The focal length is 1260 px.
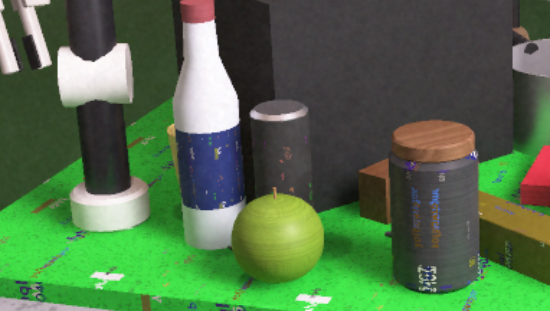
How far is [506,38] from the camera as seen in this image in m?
1.33

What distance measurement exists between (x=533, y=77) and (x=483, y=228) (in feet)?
0.89

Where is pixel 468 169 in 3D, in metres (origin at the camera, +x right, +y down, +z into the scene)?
(0.160, 0.012, 1.038)

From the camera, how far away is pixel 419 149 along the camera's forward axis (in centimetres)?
102.8

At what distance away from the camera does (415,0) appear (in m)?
1.25

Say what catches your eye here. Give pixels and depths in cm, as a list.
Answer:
- box (542, 246): 106.6 cm
- bottle (206, 134): 115.5 cm

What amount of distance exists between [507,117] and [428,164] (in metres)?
0.36

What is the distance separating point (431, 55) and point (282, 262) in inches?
12.61

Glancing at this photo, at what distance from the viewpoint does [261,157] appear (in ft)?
3.77

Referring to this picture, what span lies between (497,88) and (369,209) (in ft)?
0.73

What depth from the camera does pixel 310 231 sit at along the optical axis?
1.08 m

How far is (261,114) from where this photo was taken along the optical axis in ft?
3.73

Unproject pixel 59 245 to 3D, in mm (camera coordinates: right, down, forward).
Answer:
(-204, 85, 1229)

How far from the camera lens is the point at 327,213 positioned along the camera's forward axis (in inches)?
49.44

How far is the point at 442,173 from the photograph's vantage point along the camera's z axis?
1028mm
